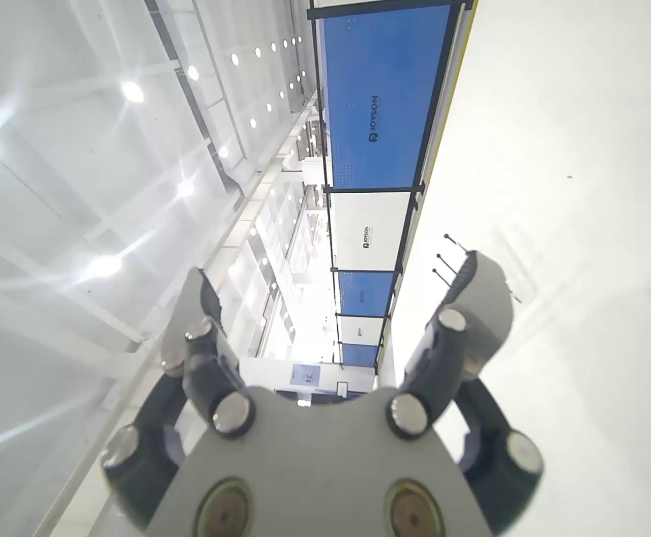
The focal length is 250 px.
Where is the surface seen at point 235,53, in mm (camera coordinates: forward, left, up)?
(3916, 1639, 3512)

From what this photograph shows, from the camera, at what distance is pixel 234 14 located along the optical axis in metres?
3.82

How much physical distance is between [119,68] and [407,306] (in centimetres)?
370.4

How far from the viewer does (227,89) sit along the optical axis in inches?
151.12

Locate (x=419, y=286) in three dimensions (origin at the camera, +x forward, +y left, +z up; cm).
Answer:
(57.9, -22.7, -7.4)

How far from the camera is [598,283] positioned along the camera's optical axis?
0.15 meters

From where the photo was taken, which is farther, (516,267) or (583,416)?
(516,267)

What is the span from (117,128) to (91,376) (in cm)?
269.3

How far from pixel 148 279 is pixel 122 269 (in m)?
0.34

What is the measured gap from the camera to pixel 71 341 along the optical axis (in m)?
2.21

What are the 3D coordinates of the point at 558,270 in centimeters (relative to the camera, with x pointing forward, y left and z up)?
(18.3, -18.1, -1.2)

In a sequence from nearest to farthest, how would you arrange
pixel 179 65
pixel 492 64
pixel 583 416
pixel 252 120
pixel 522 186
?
pixel 583 416 → pixel 522 186 → pixel 492 64 → pixel 179 65 → pixel 252 120

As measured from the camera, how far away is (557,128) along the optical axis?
0.601 ft

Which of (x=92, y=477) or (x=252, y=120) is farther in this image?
(x=252, y=120)

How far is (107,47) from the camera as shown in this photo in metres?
2.27

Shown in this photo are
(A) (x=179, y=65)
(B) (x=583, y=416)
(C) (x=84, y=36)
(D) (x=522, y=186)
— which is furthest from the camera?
(A) (x=179, y=65)

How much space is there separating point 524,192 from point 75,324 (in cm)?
351.3

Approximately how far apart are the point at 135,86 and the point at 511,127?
12.412 ft

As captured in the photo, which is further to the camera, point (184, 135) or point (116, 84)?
point (184, 135)

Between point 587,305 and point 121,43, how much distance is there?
402.7 centimetres

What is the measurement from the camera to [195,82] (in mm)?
3285

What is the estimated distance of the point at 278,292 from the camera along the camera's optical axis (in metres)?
5.96

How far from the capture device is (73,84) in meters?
2.09
